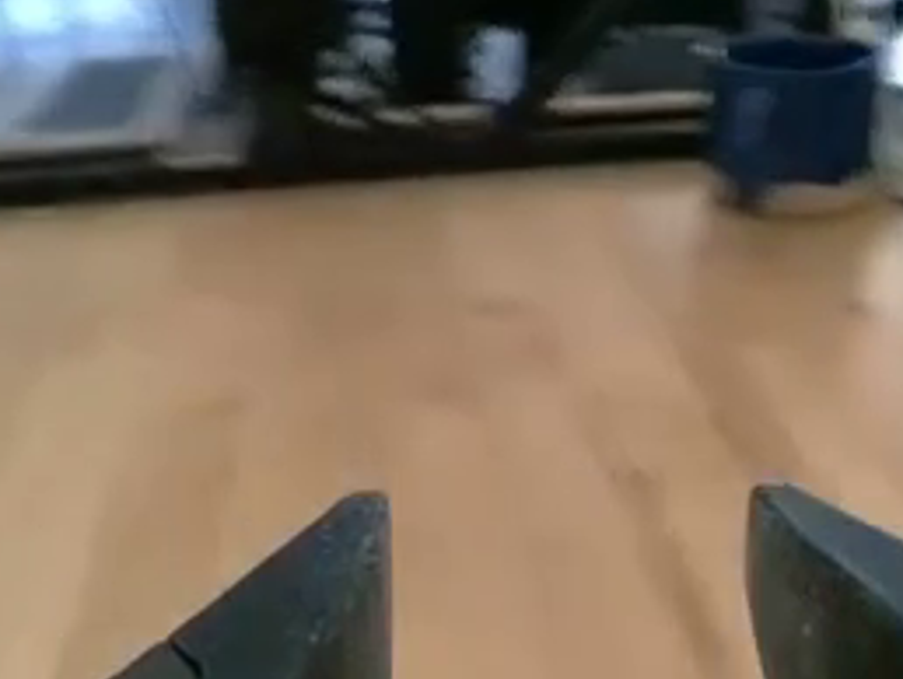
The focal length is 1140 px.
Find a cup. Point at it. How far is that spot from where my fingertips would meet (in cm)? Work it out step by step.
Where the fingertips would meet: at (562, 526), depth ≈ 11.0 cm
Cup: at (796, 106), depth ≈ 61.2 cm
Ahead = object depth − fingertip depth = 61.2 − 11.0 = 50.2 cm
Right of the fingertips ≈ 17.3 cm
Down from the fingertips ≈ -13.9 cm
Total distance = √(ahead² + right² + down²) = √(50.2² + 17.3² + (-13.9)²) = 54.9 cm
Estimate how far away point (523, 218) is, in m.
0.66
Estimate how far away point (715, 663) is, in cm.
31.4
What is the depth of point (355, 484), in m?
0.41
